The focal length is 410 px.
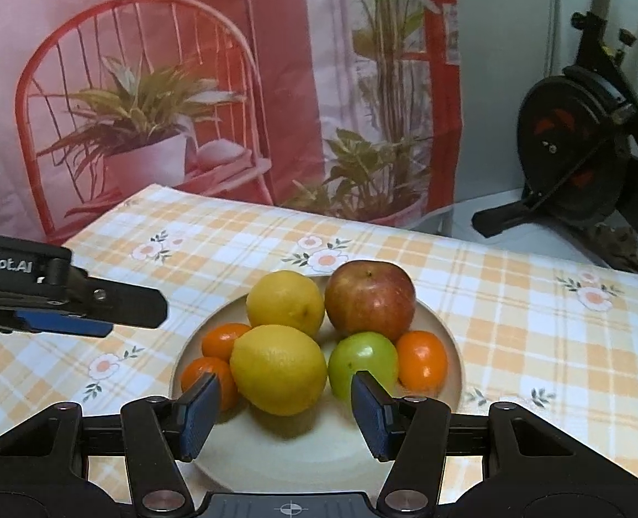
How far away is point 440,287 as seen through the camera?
1.190 ft

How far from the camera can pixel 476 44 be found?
1.176 meters

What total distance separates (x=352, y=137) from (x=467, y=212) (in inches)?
29.67

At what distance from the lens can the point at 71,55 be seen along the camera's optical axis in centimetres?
48.2

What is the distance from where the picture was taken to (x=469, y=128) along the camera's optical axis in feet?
4.393

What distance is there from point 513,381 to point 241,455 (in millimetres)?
199

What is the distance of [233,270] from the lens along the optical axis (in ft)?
1.346

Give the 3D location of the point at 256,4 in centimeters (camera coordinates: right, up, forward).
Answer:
(-9.6, 42.9, 59.2)

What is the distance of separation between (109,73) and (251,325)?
1.581 ft

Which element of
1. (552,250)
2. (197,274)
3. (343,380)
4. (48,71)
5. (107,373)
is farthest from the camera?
(552,250)

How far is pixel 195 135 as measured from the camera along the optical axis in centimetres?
65.5

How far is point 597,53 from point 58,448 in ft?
4.279

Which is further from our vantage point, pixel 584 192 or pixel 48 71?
pixel 584 192

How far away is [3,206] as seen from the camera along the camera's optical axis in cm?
52.3

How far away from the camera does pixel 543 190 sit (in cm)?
124.7

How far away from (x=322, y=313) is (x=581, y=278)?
27.0cm

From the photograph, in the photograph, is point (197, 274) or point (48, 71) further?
point (48, 71)

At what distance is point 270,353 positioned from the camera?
9.42 inches

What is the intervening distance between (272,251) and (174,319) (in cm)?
12.8

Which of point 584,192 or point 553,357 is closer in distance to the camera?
point 553,357

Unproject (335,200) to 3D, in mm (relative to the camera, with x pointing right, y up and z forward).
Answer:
(36, 125, 877)

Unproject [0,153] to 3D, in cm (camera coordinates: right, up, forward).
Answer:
(-48.9, 17.5, 48.5)

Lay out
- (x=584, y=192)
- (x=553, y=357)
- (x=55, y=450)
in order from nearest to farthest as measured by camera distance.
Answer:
(x=55, y=450)
(x=553, y=357)
(x=584, y=192)
